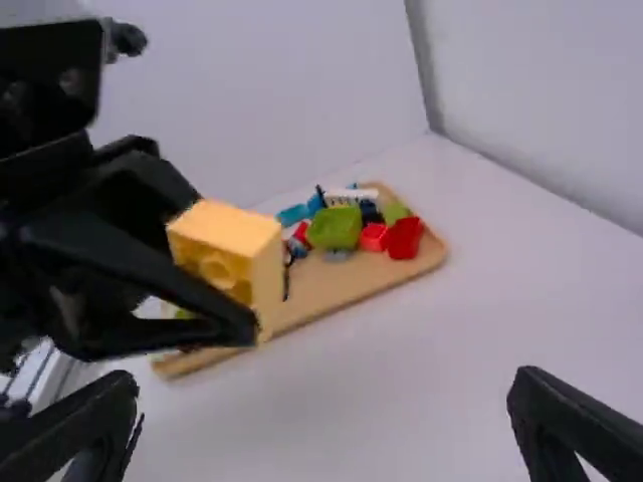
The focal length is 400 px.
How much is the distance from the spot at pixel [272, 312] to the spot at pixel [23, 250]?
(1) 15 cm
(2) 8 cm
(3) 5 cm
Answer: 2
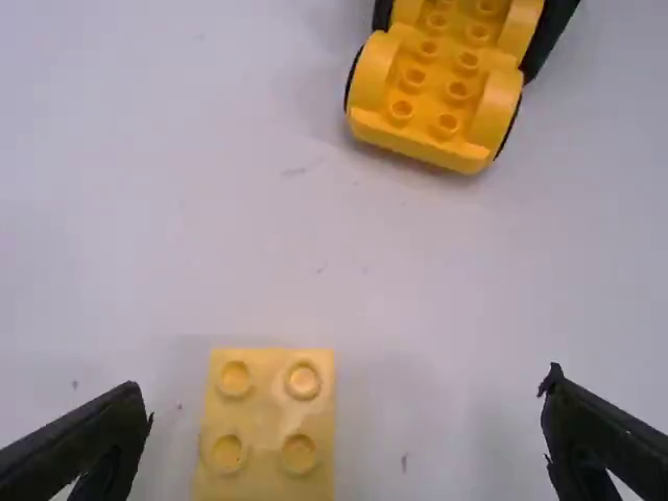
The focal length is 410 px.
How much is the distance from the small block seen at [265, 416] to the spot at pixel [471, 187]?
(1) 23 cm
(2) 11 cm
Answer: 2
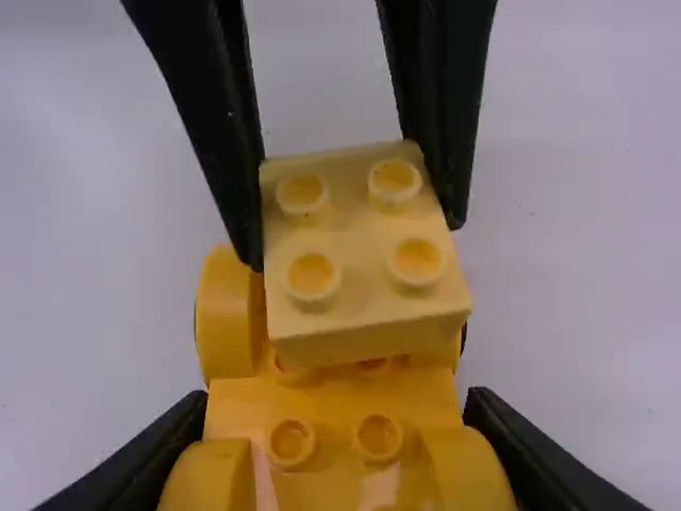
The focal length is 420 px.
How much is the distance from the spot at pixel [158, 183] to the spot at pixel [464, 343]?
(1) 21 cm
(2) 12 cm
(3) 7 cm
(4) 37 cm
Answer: 2
